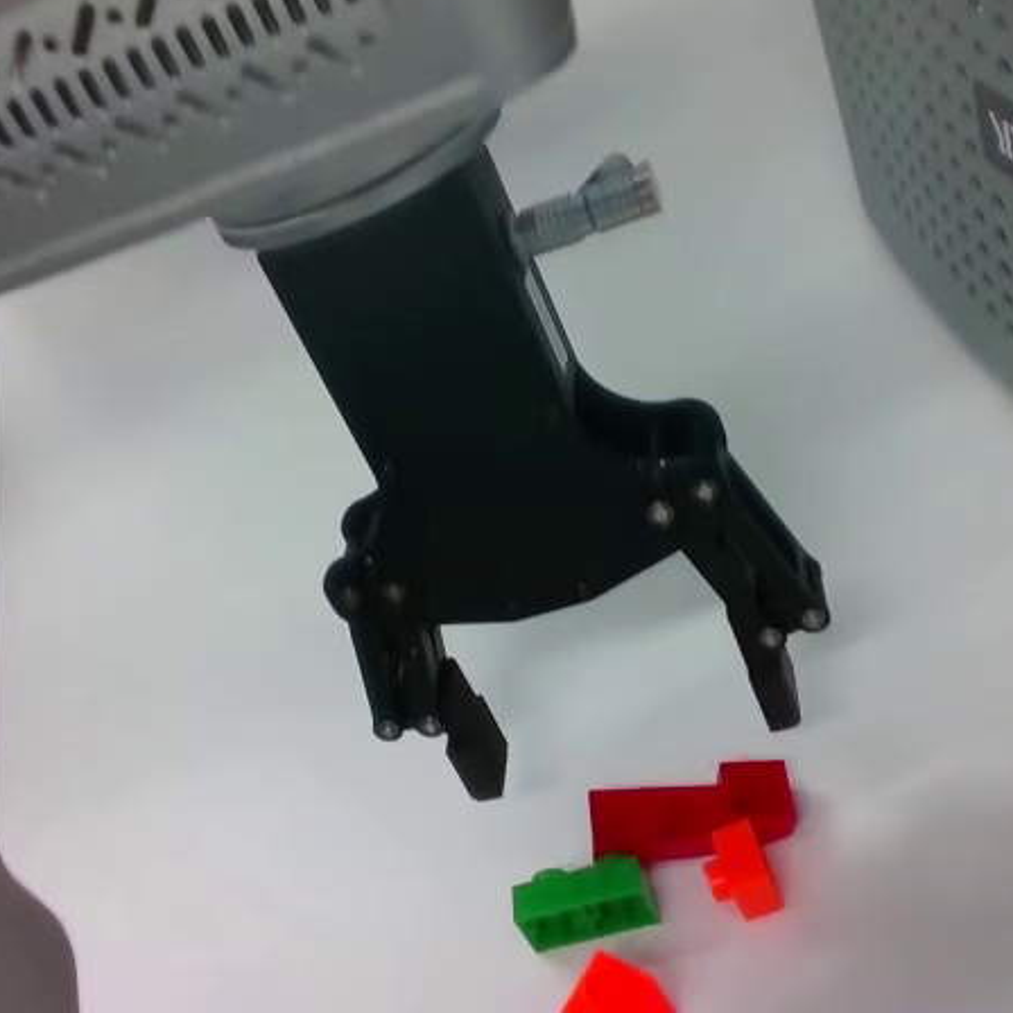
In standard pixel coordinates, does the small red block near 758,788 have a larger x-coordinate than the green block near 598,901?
yes
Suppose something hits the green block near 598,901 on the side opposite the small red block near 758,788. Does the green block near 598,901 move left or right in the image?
right
